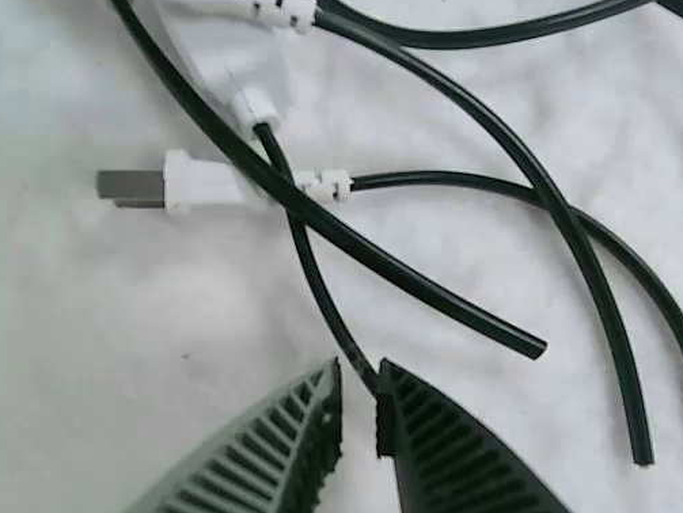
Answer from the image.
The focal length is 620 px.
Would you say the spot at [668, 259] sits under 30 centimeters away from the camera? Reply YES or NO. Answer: YES
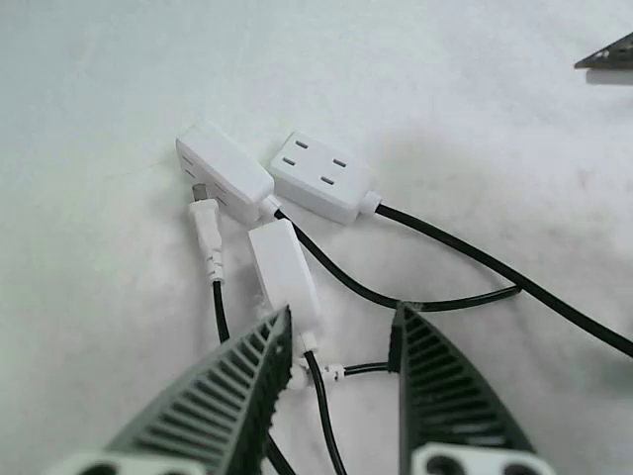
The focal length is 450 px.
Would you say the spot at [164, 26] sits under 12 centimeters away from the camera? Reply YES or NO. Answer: NO
